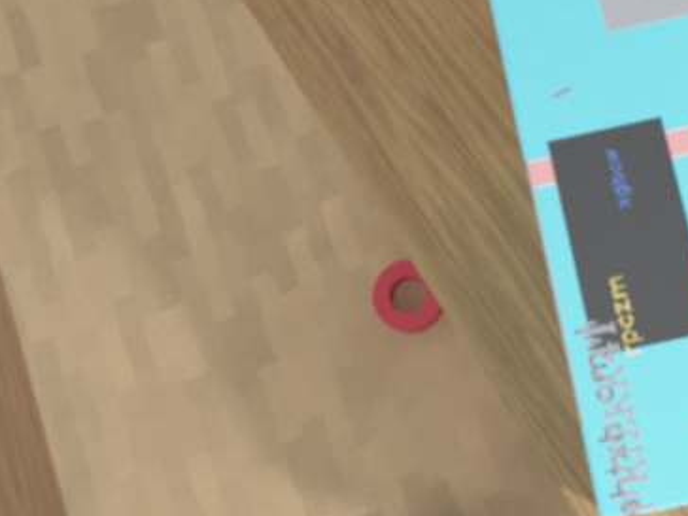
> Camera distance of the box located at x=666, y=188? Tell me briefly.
The box located at x=666, y=188 appears at a camera distance of 24.5 cm.
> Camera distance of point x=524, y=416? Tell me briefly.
Point x=524, y=416 appears at a camera distance of 46.2 cm.
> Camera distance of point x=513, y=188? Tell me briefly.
Point x=513, y=188 appears at a camera distance of 48.6 cm.
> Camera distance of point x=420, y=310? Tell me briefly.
Point x=420, y=310 appears at a camera distance of 90.8 cm.
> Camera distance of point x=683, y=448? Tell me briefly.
Point x=683, y=448 appears at a camera distance of 23.1 cm.
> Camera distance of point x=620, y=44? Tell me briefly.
Point x=620, y=44 appears at a camera distance of 25.6 cm.
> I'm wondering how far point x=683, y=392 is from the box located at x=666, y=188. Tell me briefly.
The box located at x=666, y=188 and point x=683, y=392 are 4.8 cm apart.
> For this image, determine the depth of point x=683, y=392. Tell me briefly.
Measured from the camera, point x=683, y=392 is 23.4 cm away.
